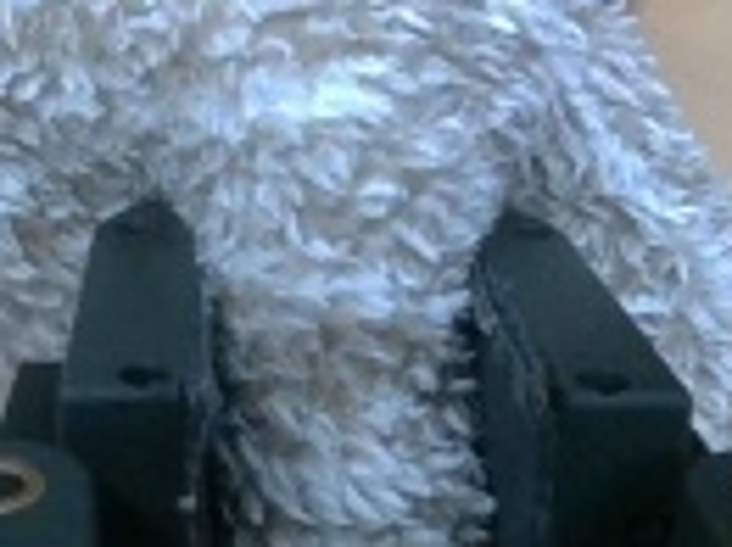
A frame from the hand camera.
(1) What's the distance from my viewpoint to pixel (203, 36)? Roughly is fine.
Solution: 10 cm
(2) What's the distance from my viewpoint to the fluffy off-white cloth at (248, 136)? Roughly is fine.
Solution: 10 cm
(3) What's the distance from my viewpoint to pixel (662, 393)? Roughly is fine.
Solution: 8 cm
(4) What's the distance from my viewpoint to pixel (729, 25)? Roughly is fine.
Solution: 31 cm
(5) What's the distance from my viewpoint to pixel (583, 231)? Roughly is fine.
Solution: 11 cm
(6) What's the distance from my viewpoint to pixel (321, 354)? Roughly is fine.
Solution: 9 cm
